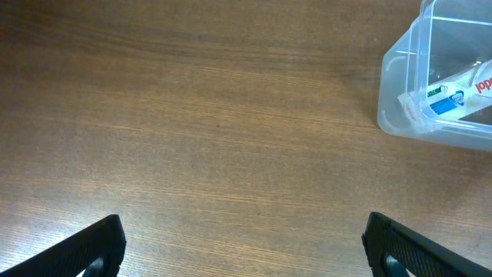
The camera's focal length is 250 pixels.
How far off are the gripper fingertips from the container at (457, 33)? Close to 32.5 cm.
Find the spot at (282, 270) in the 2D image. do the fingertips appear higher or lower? The fingertips are higher in the 2D image.
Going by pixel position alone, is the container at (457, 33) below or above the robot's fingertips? In the photo, the container at (457, 33) is above the robot's fingertips.
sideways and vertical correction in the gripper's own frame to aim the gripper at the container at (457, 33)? Go 23.0 cm to the right and 5.7 cm up.
